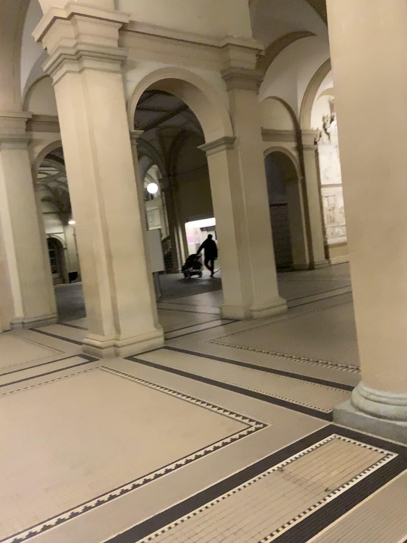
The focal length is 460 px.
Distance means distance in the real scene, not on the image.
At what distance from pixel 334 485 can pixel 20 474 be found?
2.06 meters

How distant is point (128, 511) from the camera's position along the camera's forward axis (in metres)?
2.57

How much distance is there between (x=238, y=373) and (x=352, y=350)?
1.27 metres

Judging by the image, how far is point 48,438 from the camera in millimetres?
3707

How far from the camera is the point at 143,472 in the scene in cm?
299

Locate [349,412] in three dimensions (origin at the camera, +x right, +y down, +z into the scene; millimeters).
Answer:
(1051, 1014, 3308)

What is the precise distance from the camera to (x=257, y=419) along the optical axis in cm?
360

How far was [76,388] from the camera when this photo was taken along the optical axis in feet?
16.2

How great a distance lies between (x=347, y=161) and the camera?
3100 mm

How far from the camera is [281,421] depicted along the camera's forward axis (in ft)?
11.5

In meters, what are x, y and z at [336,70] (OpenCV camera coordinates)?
(0.90, -1.35, 3.06)

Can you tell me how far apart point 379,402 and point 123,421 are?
6.75ft

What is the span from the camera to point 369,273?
10.2ft

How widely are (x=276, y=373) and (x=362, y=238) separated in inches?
80.2

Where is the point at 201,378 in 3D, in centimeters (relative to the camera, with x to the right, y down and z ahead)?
(-2, 111, 478)

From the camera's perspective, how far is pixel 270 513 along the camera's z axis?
7.77 ft

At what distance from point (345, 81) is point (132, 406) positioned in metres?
3.20

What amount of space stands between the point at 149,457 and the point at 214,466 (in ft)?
1.64
